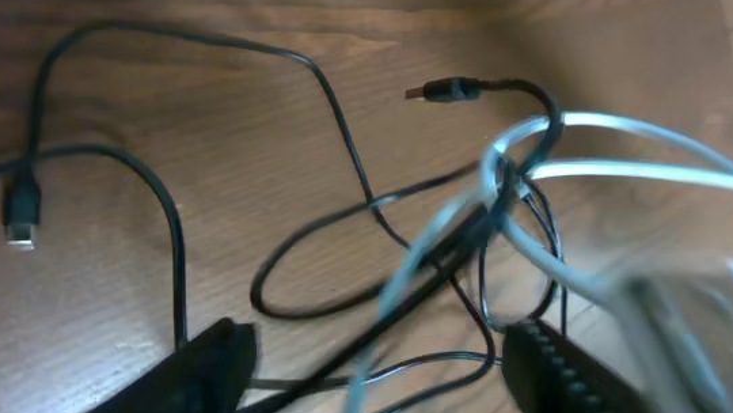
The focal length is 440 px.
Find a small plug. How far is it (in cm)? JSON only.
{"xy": [21, 207], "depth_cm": 16.7}
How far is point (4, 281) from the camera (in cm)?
16.5
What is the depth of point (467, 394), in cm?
29.8
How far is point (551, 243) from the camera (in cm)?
36.6
